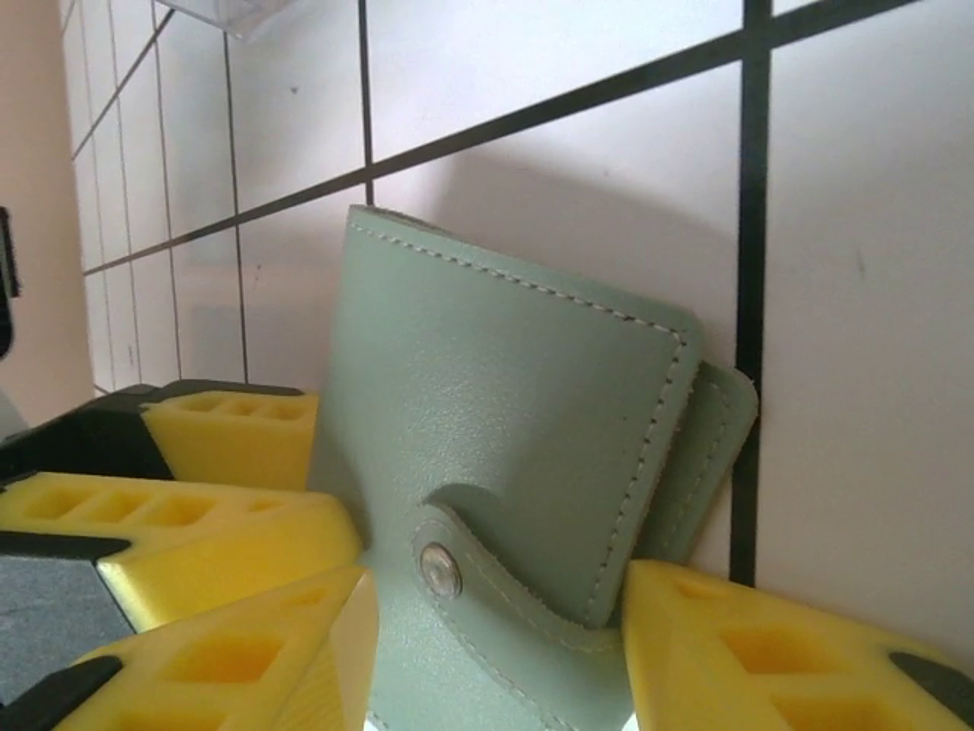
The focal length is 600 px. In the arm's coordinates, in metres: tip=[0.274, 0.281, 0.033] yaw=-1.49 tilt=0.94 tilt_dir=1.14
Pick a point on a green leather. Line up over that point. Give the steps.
Green leather: at (502, 411)
Going straight down, the gripper lands at: (500, 593)
Offset right in the image ≈ -0.001 m
Offset up in the image ≈ 0.028 m
Image right, in the arm's axes = (cos(yaw), sin(yaw)) = (cos(-1.49), sin(-1.49)) = (0.081, -0.997)
Image up, in the arm's axes = (-sin(yaw), cos(yaw)) = (0.997, 0.081)
Move = offset right * image right + offset up * image up = -0.001 * (0.081, -0.997) + 0.028 * (0.997, 0.081) = (0.028, 0.003) m
New position = tip + move = (0.274, 0.281) + (0.028, 0.003) = (0.302, 0.284) m
Length of the move = sqrt(0.028^2 + 0.003^2) = 0.028 m
Lined up to begin with (within 0.02 m)? 0.028 >= 0.02, so no
